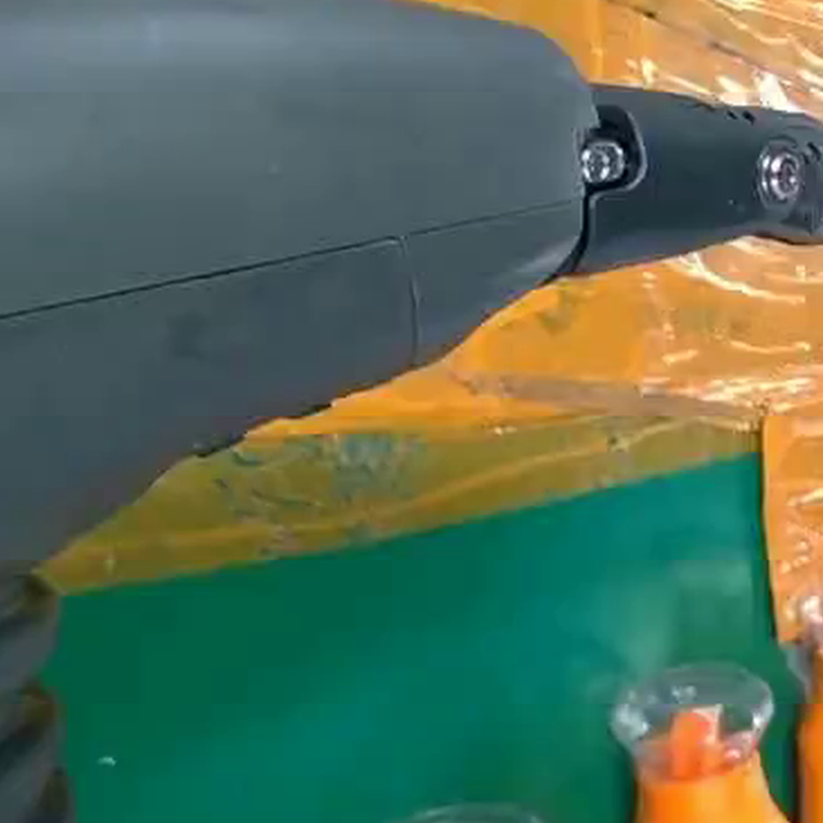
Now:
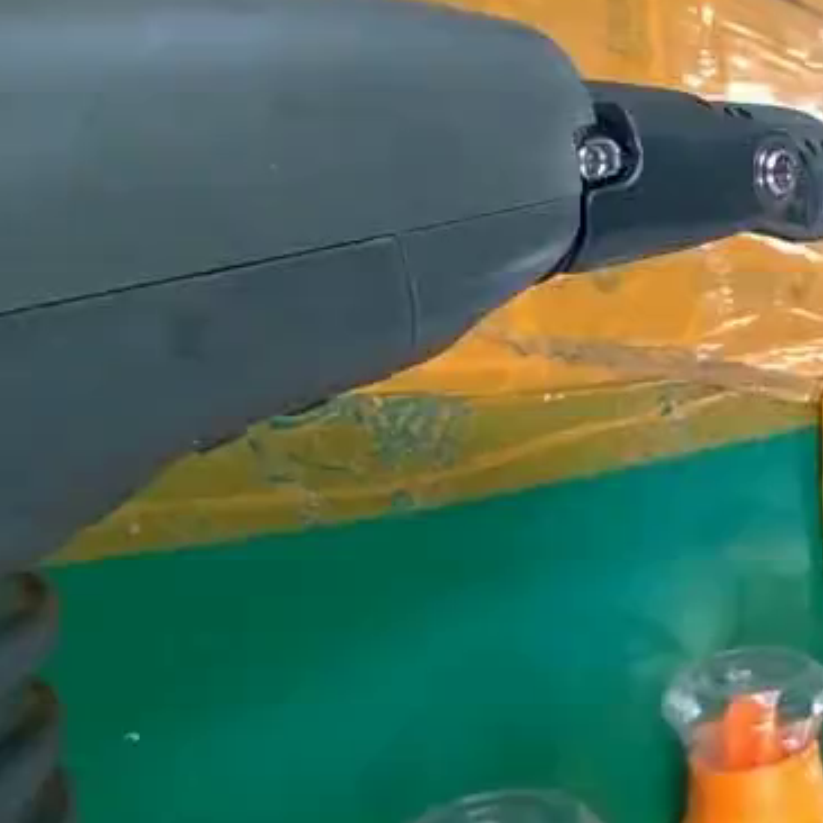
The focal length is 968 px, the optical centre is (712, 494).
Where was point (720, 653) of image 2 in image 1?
[666, 671]
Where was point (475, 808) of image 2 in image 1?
[432, 822]
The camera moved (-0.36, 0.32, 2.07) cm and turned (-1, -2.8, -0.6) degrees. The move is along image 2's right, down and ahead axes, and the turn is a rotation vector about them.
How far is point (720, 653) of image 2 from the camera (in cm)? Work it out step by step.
In image 1: (666, 671)
Lens distortion: small
Corrected for the turn = (666, 671) rotated by (1, 2.8, 0.6) degrees = (712, 653)
Parallax in x = 712 - 720 = -8 px, too small to triangulate
Depth: about 38.3 cm
